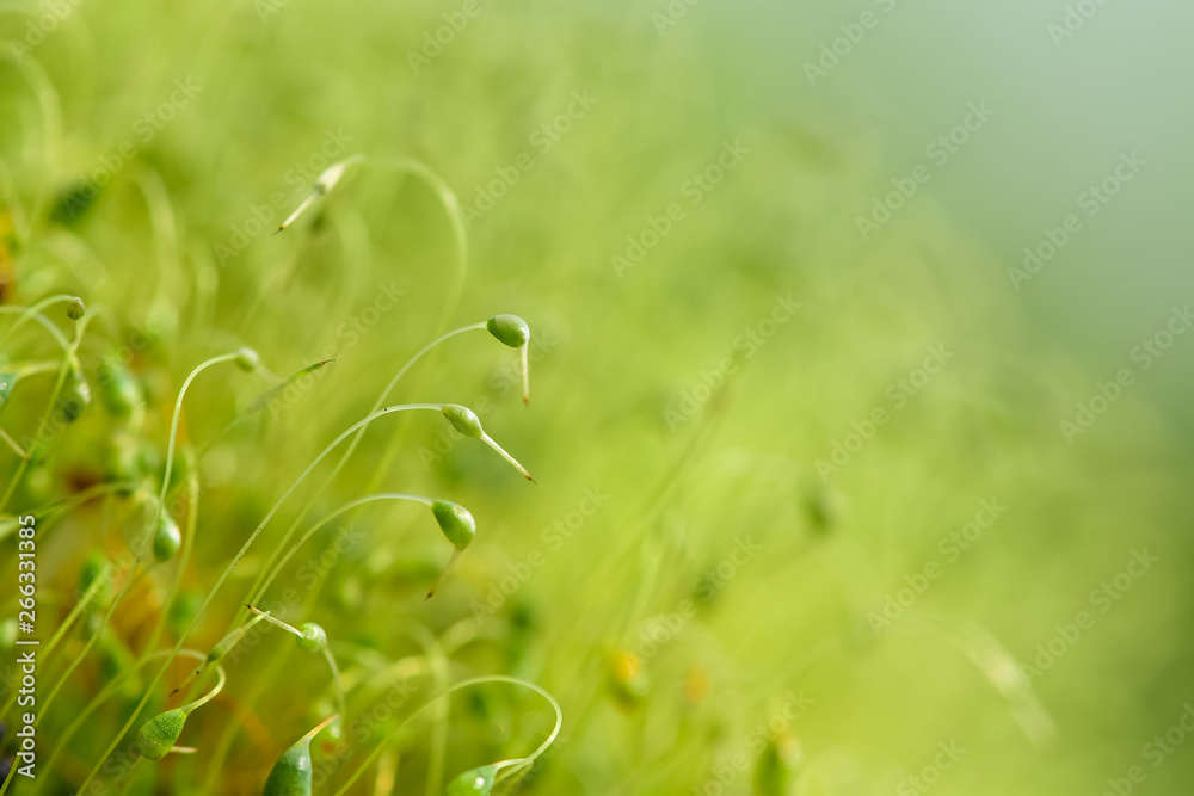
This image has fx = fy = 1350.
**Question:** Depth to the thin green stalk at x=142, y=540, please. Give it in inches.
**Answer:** 1.9

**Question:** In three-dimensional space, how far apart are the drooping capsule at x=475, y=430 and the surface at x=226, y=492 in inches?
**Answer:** 0.7

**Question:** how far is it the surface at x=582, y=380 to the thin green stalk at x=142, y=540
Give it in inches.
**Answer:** 1.1

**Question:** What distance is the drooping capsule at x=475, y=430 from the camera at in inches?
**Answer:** 1.7

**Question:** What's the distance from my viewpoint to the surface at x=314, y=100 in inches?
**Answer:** 2.8

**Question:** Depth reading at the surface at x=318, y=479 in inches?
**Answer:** 2.3

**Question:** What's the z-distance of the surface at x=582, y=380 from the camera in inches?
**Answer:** 2.8

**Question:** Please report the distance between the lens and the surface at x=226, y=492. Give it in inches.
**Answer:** 2.2

